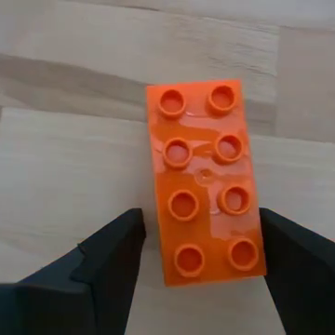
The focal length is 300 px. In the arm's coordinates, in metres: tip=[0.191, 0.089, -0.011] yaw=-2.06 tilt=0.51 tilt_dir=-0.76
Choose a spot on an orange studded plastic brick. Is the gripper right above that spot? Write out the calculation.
Orange studded plastic brick: pixel (207, 181)
Spot straight below the gripper: (192, 222)
Gap right in the picture ≈ 0.001 m
Gap up in the picture ≈ 0.013 m
Picture right, in the arm's axes = (cos(yaw), sin(yaw)) = (cos(-2.06), sin(-2.06)) = (-0.470, -0.883)
Picture up, in the arm's axes = (-sin(yaw), cos(yaw)) = (0.883, -0.470)
Move = gap right * picture right + gap up * picture up = 0.001 * (-0.470, -0.883) + 0.013 * (0.883, -0.470) = (0.011, -0.007) m
Target = tip + move = (0.191, 0.089) + (0.011, -0.007) = (0.202, 0.082) m
Distance to move = sqrt(0.011^2 + (-0.007)^2) = 0.013 m
Lined up (within 0.02 m)? 0.013 < 0.02, so yes
